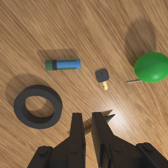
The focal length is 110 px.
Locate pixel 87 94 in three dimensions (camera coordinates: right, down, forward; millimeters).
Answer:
(6, 25, 257)

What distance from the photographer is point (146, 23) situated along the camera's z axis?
213mm

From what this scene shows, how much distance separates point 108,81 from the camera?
24.9 centimetres

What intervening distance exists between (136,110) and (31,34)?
297 mm

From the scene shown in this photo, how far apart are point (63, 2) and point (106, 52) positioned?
0.120 metres

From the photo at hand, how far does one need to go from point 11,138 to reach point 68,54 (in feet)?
0.941

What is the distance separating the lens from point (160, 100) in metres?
0.279

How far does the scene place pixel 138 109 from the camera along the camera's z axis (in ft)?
0.933

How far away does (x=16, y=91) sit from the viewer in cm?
24.0

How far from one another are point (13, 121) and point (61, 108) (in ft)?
0.483

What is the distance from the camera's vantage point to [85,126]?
11.33 inches

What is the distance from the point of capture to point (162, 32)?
221 mm

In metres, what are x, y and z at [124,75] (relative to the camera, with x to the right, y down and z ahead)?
(0.088, -0.019, 0.247)

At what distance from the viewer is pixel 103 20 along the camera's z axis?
204 mm

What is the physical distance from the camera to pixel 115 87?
0.840 ft

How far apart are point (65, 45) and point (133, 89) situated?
18.3 centimetres

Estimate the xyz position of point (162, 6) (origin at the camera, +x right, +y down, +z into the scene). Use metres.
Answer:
(0.139, -0.137, 0.205)
